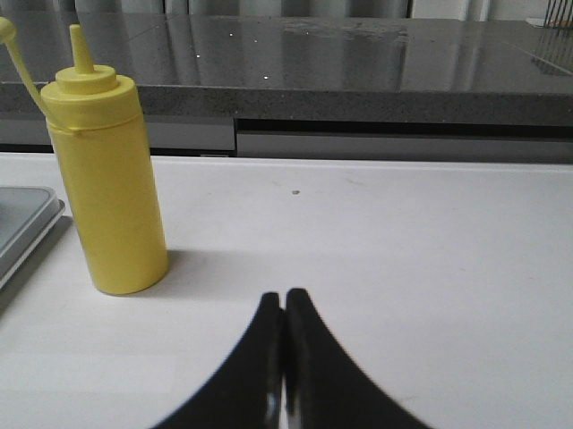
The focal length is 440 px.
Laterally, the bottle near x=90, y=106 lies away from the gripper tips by 12.5 cm left.
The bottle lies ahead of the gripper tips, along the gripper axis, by 18.2 cm.
